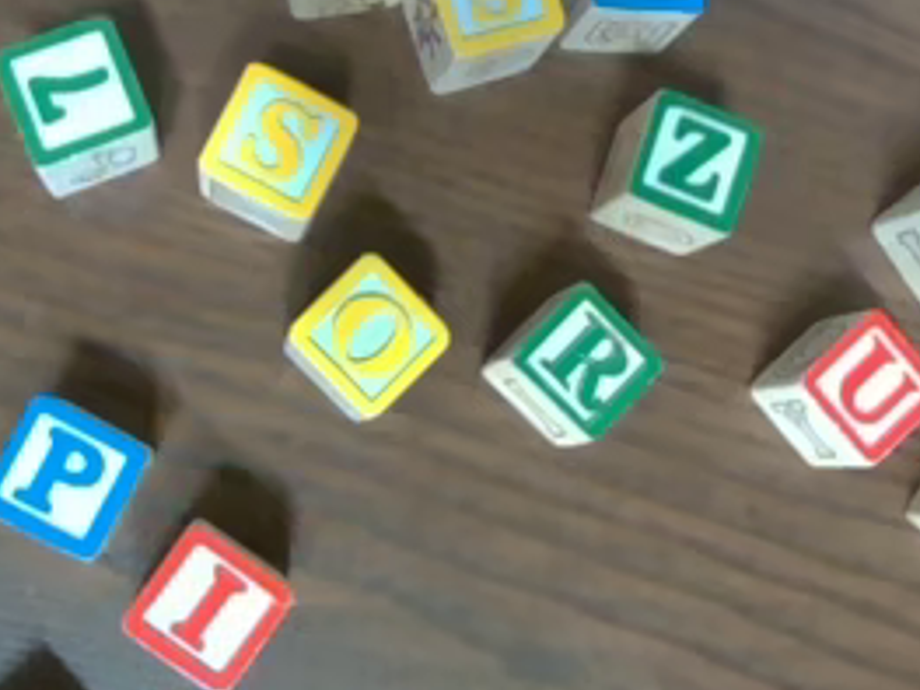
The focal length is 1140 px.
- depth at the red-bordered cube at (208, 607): 26.7 centimeters
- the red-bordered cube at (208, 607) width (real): 3.0 centimeters
